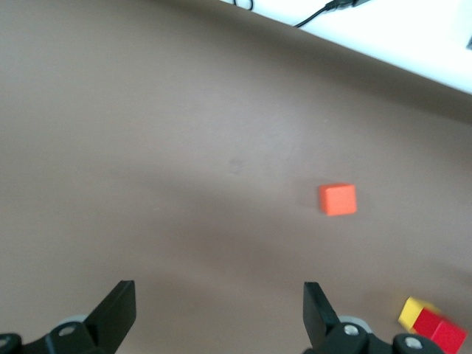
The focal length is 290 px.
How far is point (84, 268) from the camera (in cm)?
57.2
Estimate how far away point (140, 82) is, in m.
0.537
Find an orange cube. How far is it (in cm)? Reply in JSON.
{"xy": [338, 195], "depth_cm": 50.3}
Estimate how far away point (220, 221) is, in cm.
55.9
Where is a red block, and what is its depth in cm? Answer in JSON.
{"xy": [430, 324], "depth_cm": 49.7}
